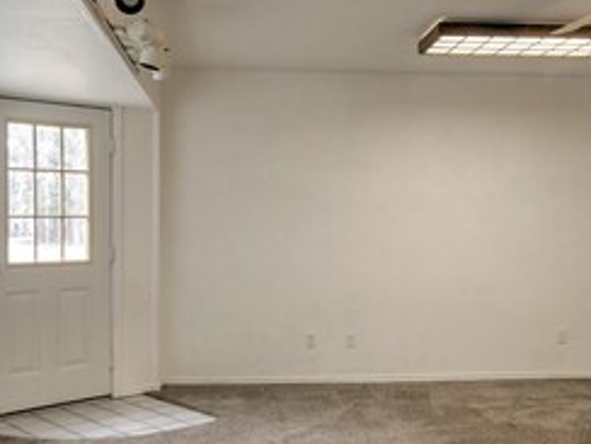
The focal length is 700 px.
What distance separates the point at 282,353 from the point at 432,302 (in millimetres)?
1289

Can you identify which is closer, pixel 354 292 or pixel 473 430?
pixel 473 430

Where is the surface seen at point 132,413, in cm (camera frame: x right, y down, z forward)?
(-109, 129, 472)

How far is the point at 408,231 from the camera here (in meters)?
5.69

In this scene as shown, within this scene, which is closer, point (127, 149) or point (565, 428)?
point (565, 428)

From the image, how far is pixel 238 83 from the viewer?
564 centimetres

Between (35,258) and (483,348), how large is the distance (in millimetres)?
3503

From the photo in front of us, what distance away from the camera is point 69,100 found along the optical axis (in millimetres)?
4929

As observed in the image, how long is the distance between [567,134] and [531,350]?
1815mm

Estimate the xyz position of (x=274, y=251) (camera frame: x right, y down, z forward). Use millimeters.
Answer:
(-155, 240, 5611)

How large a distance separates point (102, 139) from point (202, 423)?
215 centimetres

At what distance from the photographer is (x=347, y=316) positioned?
5.64 metres

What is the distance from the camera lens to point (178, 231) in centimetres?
557

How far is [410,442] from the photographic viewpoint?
403cm

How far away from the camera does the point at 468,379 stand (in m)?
5.63

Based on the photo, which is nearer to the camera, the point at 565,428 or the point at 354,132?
the point at 565,428

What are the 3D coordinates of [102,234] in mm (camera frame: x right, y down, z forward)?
(-1398, 97, 5200)

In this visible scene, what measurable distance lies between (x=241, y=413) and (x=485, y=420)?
5.28 feet

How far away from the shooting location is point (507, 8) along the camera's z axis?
13.1 feet

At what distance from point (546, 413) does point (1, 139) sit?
13.2ft

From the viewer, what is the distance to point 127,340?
5242 millimetres
